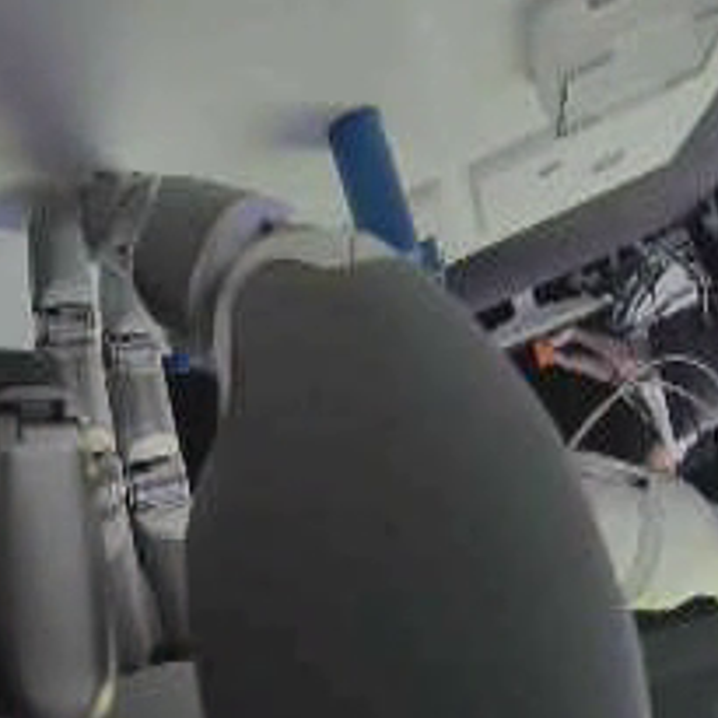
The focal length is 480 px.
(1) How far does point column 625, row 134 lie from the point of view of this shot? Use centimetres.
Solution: 23.8 centimetres
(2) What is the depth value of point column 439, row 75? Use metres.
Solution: 0.144 metres
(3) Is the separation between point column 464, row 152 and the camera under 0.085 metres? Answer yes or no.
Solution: no
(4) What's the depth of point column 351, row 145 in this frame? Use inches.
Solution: 5.0 inches
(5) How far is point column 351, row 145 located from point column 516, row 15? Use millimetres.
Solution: 63 millimetres
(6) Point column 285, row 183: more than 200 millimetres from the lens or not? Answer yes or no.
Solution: no
